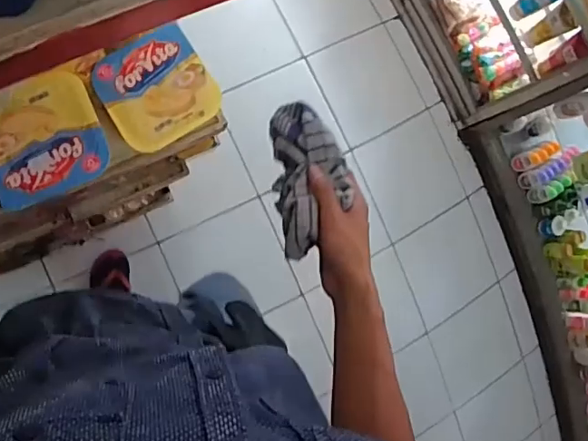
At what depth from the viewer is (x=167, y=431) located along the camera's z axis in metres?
0.282

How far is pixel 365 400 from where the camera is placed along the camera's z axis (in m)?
0.514

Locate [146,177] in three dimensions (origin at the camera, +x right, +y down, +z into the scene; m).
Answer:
(-0.258, -0.075, 0.953)

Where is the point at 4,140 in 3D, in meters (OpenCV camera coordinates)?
(-0.257, -0.066, 0.446)

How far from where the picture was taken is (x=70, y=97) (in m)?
0.461

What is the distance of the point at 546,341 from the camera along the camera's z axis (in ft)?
5.611

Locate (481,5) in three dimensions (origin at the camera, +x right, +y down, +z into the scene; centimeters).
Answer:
(57.7, -57.5, 148.0)

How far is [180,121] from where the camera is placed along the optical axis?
542mm

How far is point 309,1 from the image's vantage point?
5.025ft

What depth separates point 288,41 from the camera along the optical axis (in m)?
1.511

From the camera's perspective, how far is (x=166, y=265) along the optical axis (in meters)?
1.409

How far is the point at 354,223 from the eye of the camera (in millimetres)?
604
